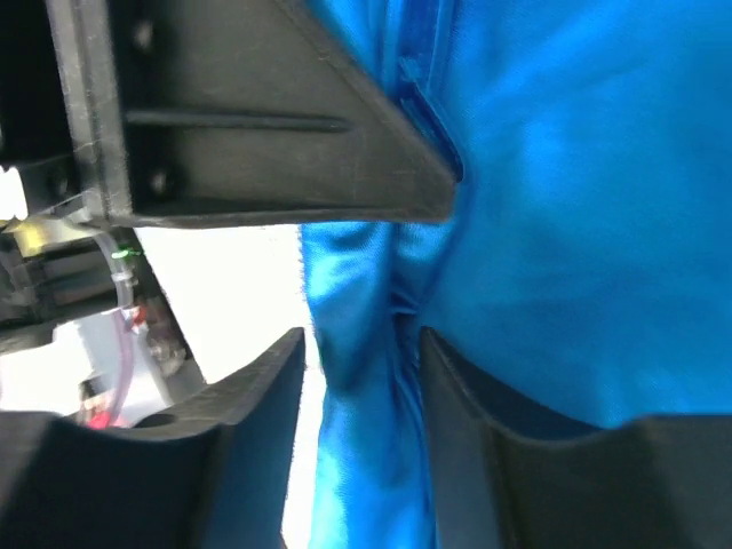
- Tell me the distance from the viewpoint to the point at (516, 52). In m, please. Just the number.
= 0.107
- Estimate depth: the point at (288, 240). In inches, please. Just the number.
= 7.9
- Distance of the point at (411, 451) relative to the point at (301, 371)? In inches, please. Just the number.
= 1.8
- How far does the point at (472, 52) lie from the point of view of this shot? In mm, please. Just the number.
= 114
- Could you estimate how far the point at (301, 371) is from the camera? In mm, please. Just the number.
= 142
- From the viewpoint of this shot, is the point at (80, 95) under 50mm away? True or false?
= False
